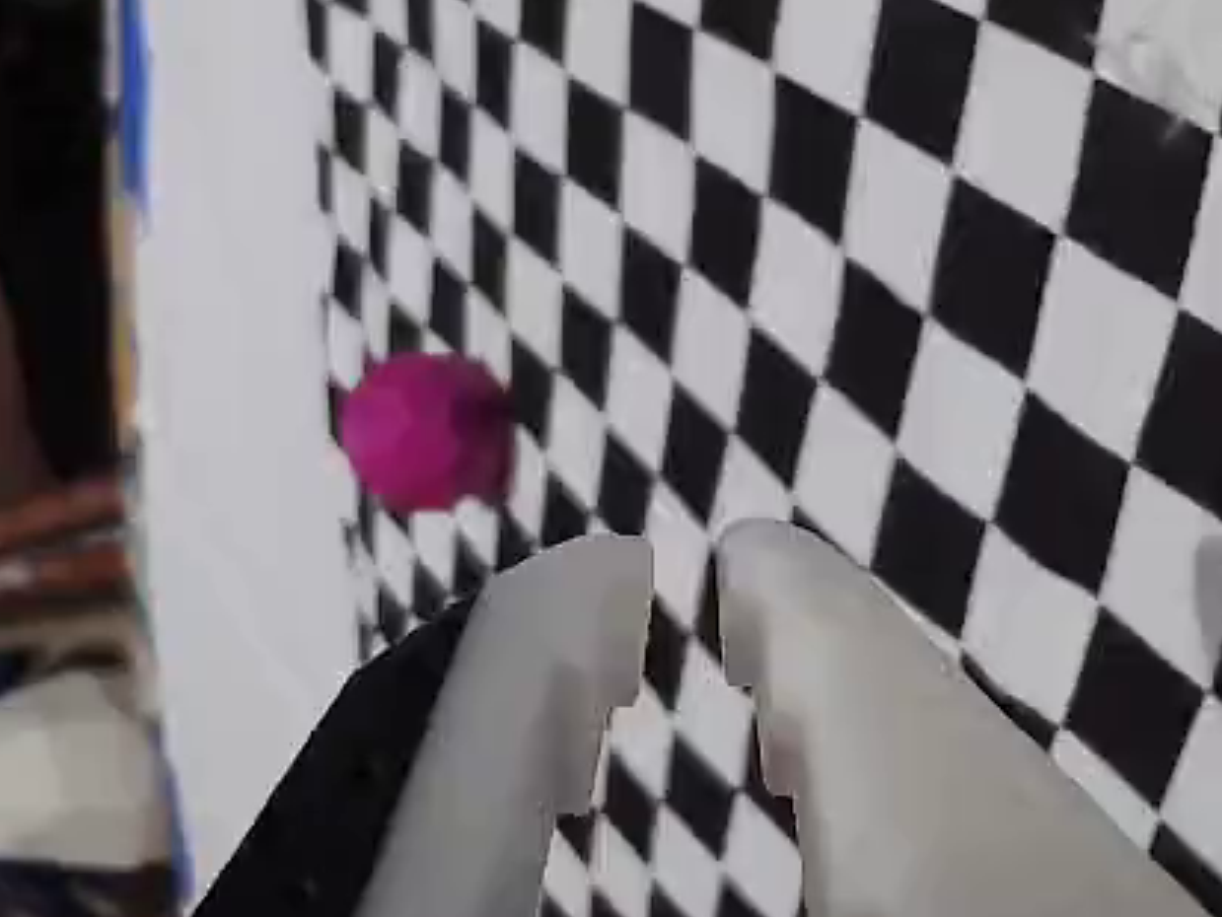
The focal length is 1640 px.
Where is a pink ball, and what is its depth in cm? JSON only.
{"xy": [424, 430], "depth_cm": 32.0}
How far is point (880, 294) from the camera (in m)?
0.217
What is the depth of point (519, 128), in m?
0.308
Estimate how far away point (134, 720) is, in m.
1.331
